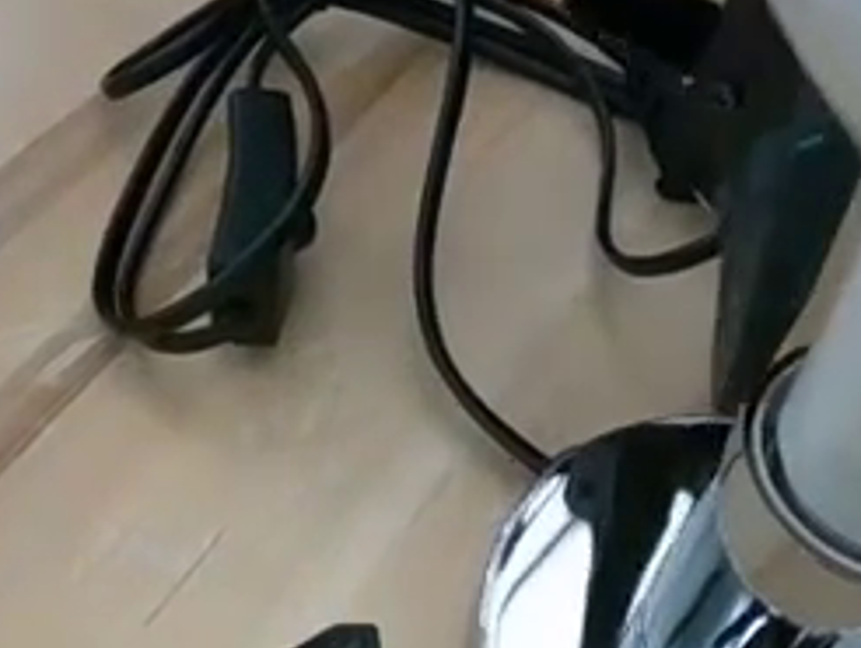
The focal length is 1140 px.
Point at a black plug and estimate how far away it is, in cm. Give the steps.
Pixel: (260, 120)
Opposite edges: (220, 212), (314, 224)
Apparent size = sqrt((314 - 220)^2 + (224 - 212)^2) = 95 px
Actual size ≈ 2.0 cm
Distance = focal length * actual size / apparent size = 1140 * 2.0 / 95 = 24.0 cm
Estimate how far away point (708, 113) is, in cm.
20.0
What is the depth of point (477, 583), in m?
0.220
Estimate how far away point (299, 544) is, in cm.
22.0
